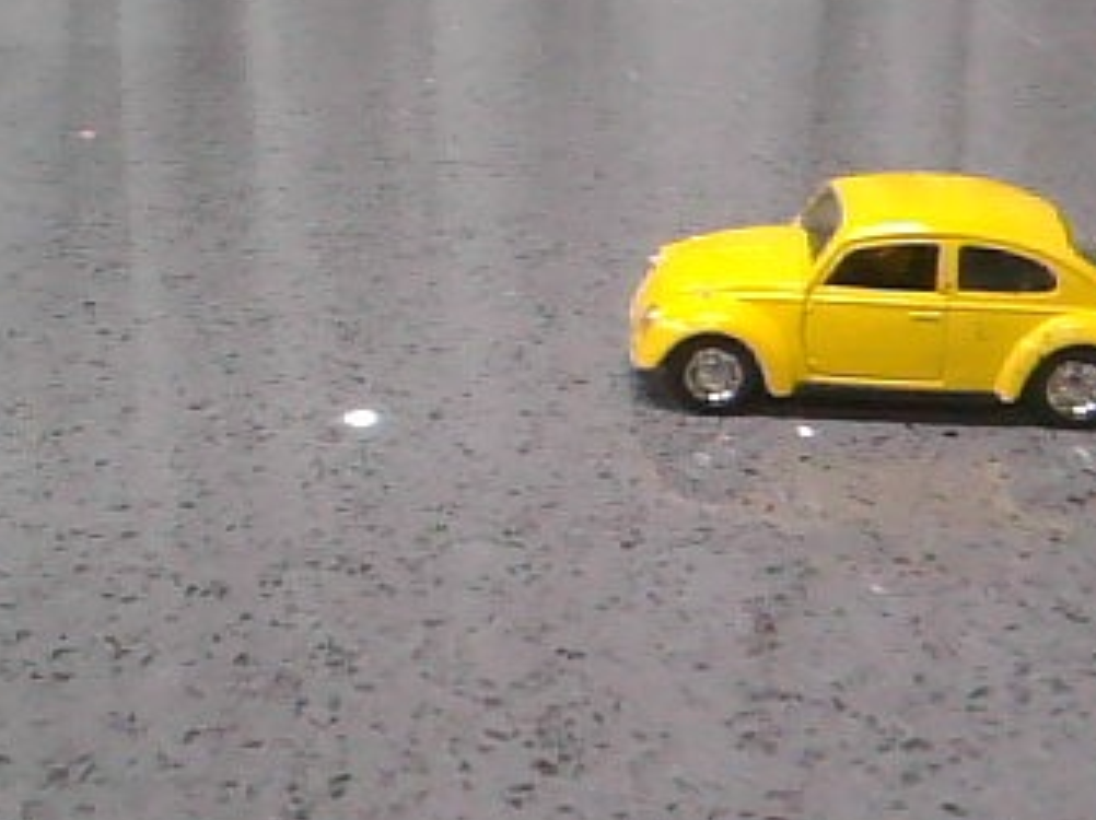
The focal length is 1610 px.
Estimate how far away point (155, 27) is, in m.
0.766
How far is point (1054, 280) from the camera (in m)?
0.304
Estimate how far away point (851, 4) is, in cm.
79.3
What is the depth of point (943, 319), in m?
0.303
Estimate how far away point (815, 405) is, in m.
0.314
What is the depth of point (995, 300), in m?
0.304
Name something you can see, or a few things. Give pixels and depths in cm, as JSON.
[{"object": "yellow toy beetle car", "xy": [979, 287], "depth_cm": 30.4}]
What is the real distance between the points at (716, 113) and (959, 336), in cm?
49.1
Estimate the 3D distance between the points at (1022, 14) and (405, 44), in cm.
31.9
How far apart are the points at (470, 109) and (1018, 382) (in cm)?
50.6
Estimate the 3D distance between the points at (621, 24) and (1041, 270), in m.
0.526
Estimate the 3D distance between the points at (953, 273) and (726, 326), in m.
0.043
